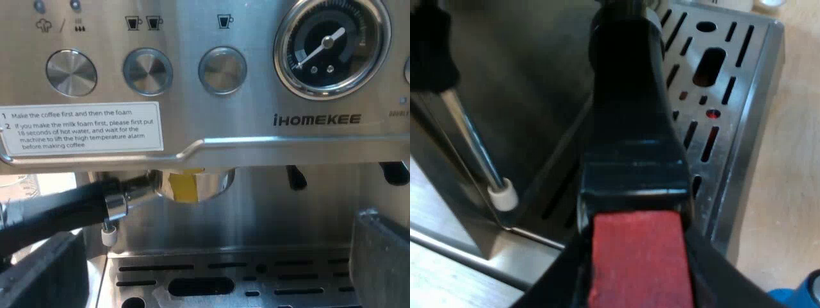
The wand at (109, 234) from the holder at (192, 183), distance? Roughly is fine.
14 cm
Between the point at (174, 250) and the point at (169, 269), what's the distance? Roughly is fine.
2 cm
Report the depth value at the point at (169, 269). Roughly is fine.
35 cm
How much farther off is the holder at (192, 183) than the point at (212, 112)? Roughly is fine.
5 cm
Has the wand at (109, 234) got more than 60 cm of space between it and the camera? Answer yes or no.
No
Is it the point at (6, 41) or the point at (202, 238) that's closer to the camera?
The point at (6, 41)
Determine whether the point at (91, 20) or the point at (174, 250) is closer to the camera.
The point at (91, 20)
